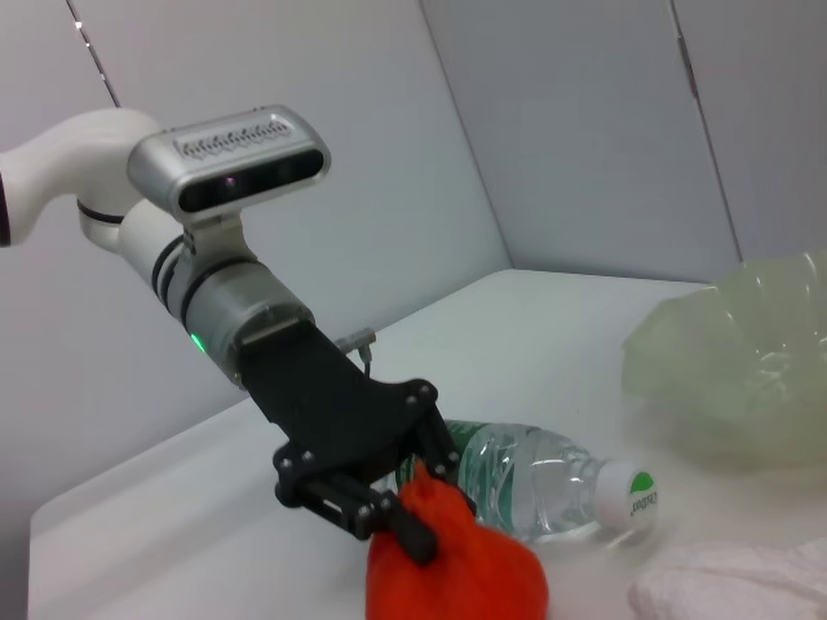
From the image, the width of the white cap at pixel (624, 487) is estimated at 30 mm.
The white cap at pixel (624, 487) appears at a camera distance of 376 mm.
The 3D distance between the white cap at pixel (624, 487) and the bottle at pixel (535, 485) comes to 49 mm.
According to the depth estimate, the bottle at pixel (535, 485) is 406 mm from the camera.
